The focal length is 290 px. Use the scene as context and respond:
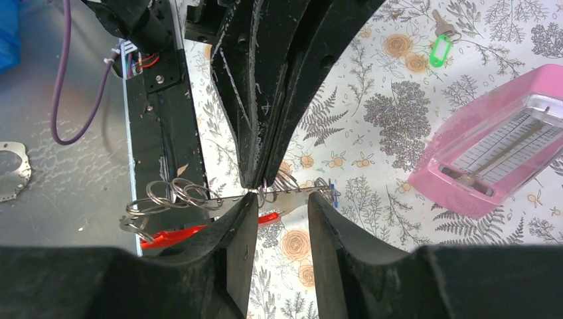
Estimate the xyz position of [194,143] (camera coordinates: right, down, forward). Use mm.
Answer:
(-145, -32, 463)

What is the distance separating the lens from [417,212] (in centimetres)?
36.3

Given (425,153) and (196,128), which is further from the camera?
(196,128)

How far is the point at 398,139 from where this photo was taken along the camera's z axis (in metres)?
0.391

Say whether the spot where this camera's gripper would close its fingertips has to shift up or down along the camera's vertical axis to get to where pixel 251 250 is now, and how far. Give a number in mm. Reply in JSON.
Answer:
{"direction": "down", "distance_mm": 19}

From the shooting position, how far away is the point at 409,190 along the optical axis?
1.219 feet

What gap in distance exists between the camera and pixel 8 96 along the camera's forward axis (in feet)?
1.961

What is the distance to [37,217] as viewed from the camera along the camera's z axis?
1.632ft

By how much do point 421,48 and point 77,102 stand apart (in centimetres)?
61.7

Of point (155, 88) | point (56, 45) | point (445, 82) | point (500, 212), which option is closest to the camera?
point (500, 212)

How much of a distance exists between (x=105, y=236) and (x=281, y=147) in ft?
1.418

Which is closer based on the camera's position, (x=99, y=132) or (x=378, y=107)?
(x=378, y=107)

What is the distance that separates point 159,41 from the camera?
0.503 meters

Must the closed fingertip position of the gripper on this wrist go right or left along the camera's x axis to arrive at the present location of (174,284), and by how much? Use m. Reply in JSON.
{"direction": "left", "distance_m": 0.017}

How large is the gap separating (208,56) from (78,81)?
282 millimetres

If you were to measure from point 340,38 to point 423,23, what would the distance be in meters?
0.383

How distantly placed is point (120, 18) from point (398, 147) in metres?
0.439

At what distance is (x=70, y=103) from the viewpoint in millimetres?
552

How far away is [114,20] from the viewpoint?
0.423 m

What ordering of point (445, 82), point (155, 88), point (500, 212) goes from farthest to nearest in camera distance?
1. point (155, 88)
2. point (445, 82)
3. point (500, 212)

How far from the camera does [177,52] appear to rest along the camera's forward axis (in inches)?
20.28

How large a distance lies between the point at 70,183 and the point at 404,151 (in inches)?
21.80

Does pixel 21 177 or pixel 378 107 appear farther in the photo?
pixel 21 177

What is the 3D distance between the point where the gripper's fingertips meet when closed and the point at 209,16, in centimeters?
10.7

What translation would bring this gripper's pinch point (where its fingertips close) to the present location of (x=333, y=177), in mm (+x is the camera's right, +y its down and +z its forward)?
(69, 2, 249)

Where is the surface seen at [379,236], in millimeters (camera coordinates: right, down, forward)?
(122, 94, 366)

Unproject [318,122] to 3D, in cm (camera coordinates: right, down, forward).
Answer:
(5.0, -5.9, 42.5)
